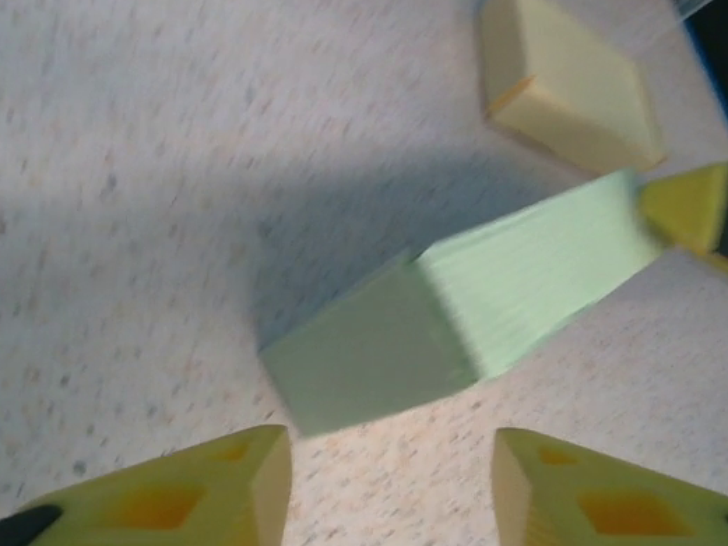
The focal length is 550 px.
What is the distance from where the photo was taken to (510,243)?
16.8 cm

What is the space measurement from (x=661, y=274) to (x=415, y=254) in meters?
0.361

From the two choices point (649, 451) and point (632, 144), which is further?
point (632, 144)

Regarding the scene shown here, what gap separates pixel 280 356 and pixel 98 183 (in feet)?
0.319

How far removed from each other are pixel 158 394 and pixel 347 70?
20.7 centimetres

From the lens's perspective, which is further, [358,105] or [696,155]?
[696,155]

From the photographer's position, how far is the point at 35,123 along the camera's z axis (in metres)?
0.207

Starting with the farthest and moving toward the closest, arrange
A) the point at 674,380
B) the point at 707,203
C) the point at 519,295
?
the point at 674,380 → the point at 707,203 → the point at 519,295

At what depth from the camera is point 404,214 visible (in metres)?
0.295

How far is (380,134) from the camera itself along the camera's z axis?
0.307 metres

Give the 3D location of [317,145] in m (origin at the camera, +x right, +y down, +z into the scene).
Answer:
(-0.024, -0.065, 0.279)

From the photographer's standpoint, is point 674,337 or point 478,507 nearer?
point 478,507

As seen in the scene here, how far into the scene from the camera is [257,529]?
76mm

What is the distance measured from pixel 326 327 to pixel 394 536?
106mm

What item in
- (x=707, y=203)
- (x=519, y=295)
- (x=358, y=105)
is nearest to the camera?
(x=519, y=295)

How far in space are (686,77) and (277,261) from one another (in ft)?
2.059

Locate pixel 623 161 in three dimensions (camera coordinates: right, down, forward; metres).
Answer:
(0.199, -0.085, 0.404)

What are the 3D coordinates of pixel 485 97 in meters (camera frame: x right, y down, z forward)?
(0.086, -0.125, 0.378)

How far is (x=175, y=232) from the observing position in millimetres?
222

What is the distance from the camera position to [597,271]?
18.9cm

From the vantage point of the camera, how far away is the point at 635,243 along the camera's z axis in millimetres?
211

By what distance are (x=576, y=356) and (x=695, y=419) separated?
0.128 meters

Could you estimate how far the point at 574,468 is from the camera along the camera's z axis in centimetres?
7.4
